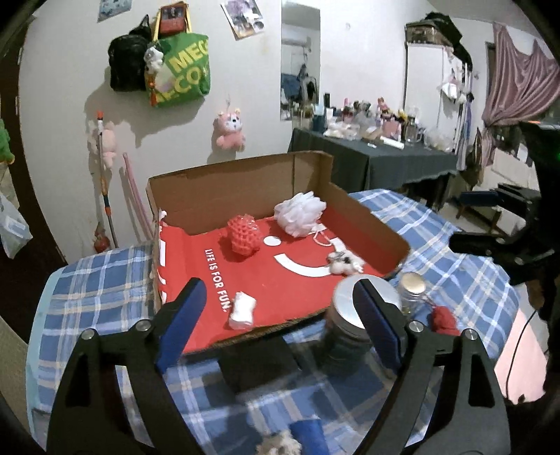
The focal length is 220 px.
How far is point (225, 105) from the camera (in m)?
1.077
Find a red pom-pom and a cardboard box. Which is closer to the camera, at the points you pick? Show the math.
Red pom-pom: pixel (244, 232), depth ≈ 34.5 cm
Cardboard box: pixel (199, 200), depth ≈ 38.2 cm
Compare the depths: 34.5 < 38.2
Closer to the camera: red pom-pom
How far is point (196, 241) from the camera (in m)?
0.398
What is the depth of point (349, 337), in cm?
14.6
